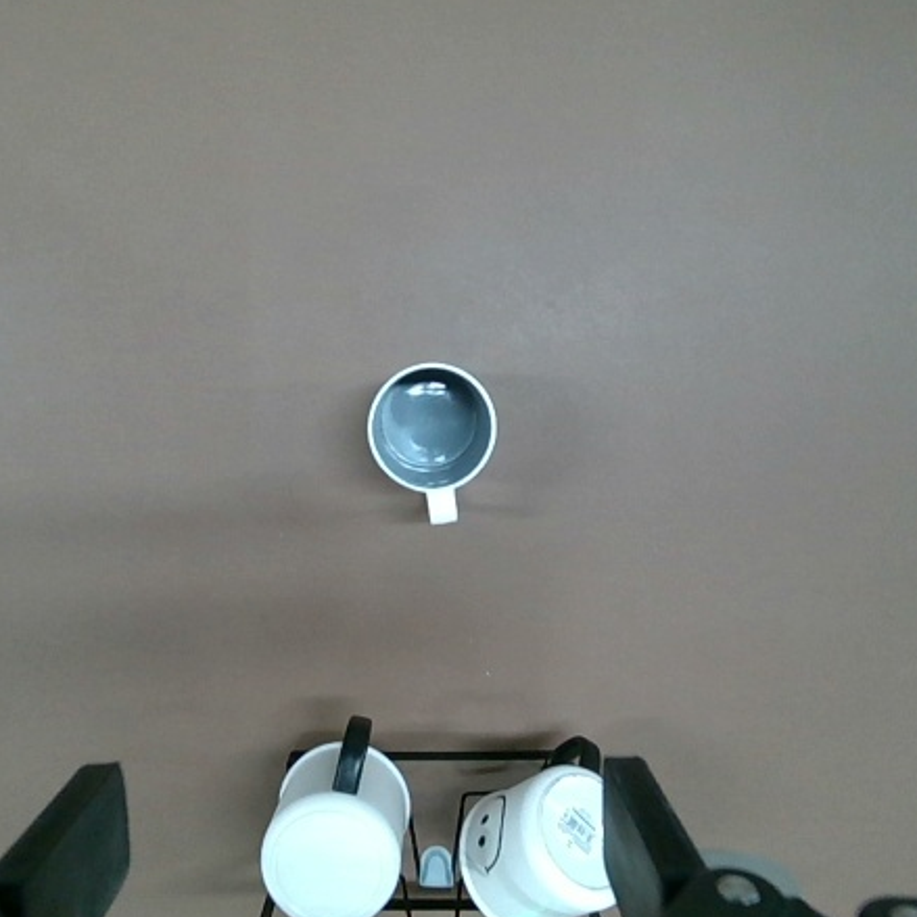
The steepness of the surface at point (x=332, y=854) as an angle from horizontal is 4°.
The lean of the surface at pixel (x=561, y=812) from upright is 48°.
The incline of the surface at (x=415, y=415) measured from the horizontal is 4°.
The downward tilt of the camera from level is 83°.
